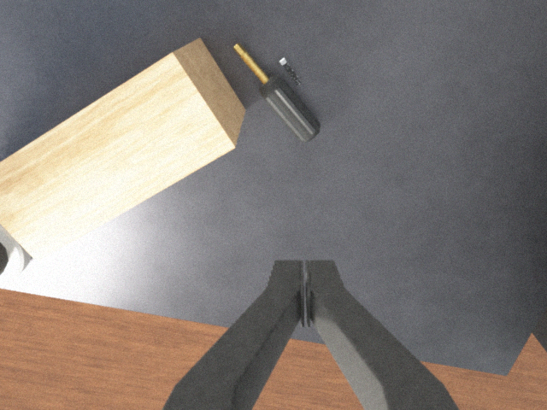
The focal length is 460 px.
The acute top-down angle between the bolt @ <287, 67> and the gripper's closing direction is 54°.
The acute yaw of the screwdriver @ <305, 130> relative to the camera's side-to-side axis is 49°.
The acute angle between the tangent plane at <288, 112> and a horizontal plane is 8°.
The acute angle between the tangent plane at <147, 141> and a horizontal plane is 0°.
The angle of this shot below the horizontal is 66°.
